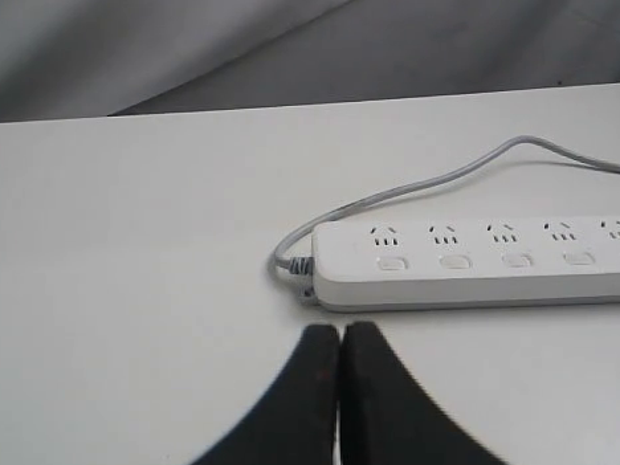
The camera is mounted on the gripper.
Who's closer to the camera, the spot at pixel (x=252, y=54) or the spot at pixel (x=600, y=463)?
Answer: Looks like the spot at pixel (x=600, y=463).
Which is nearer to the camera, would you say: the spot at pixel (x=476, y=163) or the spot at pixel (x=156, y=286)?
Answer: That's the spot at pixel (x=156, y=286).
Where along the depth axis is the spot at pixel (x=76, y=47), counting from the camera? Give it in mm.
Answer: The camera is 895 mm from the spot at pixel (x=76, y=47).
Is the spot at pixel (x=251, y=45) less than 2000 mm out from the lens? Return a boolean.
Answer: true
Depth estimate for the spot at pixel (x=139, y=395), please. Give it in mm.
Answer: Roughly 366 mm.
